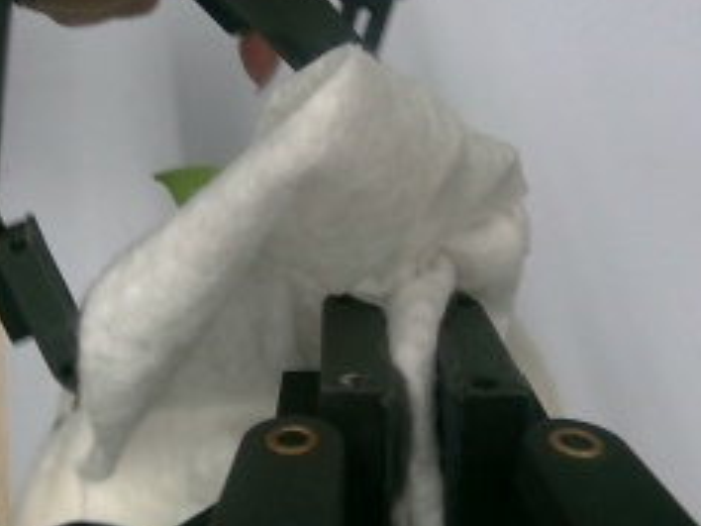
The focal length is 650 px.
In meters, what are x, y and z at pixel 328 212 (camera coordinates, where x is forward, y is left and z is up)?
(0.088, 0.003, 0.007)

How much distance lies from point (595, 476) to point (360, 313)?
0.04 meters

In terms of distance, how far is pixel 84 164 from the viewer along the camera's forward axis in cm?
28.3

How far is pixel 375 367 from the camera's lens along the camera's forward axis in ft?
0.26

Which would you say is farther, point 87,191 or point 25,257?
point 87,191

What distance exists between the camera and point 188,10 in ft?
1.04

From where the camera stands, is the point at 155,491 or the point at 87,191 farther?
the point at 87,191

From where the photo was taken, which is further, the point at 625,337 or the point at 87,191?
the point at 87,191

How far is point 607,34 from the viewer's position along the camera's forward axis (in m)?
0.31

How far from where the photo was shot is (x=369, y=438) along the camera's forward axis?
0.07 m

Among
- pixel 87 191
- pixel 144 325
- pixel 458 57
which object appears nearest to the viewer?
pixel 144 325

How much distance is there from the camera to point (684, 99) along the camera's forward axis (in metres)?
0.30

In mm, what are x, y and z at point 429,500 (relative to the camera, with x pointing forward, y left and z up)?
(81, -10, -30)

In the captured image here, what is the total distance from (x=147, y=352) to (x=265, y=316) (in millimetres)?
18

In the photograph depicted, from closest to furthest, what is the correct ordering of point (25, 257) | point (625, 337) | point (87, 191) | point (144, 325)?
point (144, 325) → point (25, 257) → point (625, 337) → point (87, 191)

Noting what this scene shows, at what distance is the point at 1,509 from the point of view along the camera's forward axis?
0.765 ft

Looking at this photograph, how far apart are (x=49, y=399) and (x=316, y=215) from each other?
0.661ft

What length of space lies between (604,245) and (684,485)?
0.10 meters

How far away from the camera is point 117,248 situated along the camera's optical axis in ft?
0.88

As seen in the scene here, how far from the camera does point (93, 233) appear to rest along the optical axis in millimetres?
271

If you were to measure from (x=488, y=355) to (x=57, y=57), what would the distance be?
29.2 centimetres

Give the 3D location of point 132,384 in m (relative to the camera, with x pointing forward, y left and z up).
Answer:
(0.088, 0.030, -0.017)

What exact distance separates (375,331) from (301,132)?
29 mm
